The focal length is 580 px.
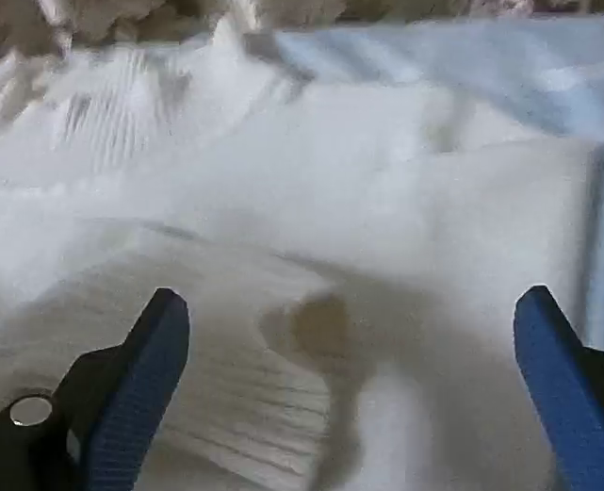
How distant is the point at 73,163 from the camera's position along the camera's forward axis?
9.12 inches

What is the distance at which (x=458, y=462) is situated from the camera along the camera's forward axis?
0.442 feet

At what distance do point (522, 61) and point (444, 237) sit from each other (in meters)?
0.10

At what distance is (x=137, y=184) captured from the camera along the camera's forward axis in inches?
8.54

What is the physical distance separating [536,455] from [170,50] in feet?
0.78

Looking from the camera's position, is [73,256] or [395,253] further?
[73,256]

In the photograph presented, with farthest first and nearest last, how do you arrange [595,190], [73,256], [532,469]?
[73,256]
[595,190]
[532,469]

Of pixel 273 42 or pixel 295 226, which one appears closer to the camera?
pixel 295 226

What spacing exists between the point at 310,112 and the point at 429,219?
0.07 m

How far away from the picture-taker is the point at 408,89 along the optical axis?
0.21 m

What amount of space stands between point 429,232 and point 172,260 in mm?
80

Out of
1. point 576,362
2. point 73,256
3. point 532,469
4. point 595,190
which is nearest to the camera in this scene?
point 576,362

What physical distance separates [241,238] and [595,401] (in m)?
0.13

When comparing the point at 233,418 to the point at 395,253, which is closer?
the point at 233,418

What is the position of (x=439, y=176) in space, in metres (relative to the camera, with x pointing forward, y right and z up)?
(0.184, 0.044, 0.022)

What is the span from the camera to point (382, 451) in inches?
5.58

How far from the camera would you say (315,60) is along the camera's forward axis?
0.24 metres

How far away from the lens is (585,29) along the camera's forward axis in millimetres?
220

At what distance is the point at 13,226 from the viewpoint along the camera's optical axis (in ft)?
0.72

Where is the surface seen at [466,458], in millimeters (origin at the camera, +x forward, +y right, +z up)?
(135, 39, -54)

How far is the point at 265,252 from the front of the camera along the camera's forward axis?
0.18 m

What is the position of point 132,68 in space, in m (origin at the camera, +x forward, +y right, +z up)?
(0.259, -0.082, 0.082)

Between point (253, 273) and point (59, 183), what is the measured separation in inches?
4.20
